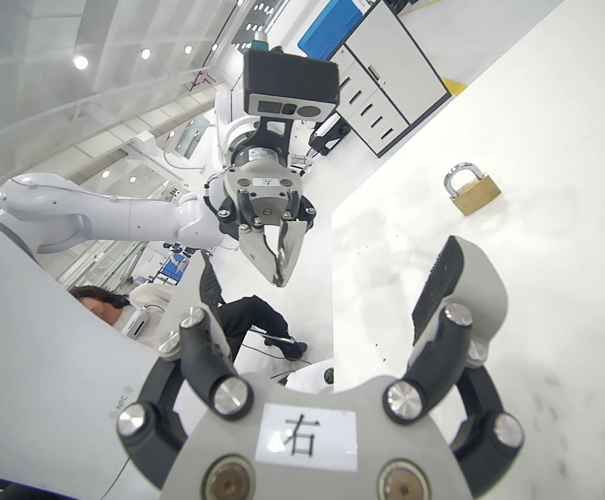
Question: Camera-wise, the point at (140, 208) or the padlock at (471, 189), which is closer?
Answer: the padlock at (471, 189)

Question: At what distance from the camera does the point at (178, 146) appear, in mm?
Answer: 5062mm

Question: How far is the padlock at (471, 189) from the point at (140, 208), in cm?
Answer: 51.4cm

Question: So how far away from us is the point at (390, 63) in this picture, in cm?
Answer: 166.4cm

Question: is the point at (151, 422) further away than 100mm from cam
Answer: no

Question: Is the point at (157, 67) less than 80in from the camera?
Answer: no

